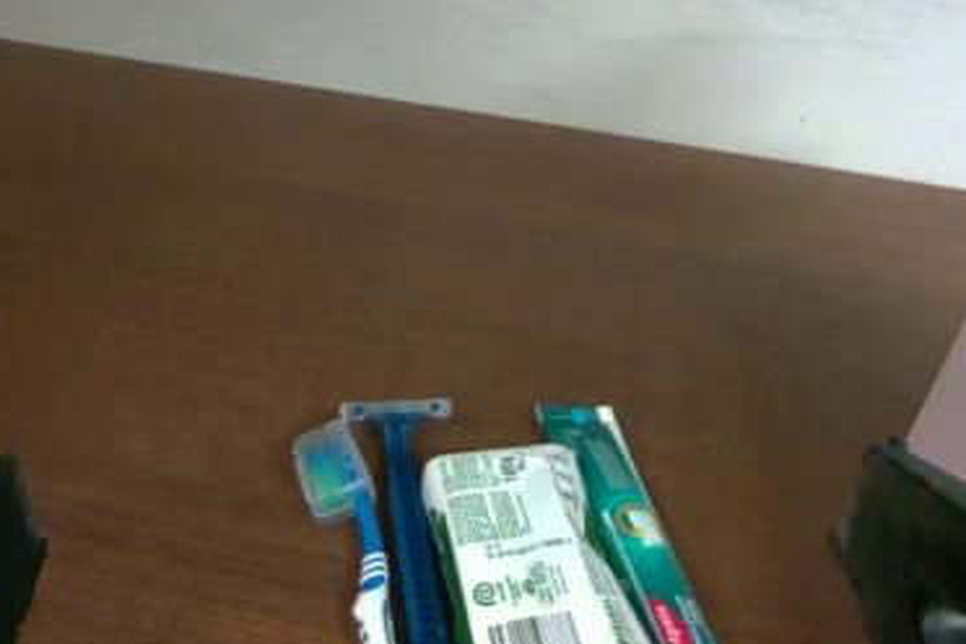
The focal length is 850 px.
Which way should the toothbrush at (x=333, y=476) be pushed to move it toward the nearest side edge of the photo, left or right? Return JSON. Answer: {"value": "left"}
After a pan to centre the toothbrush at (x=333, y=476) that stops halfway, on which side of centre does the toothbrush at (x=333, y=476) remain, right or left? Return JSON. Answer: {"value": "left"}
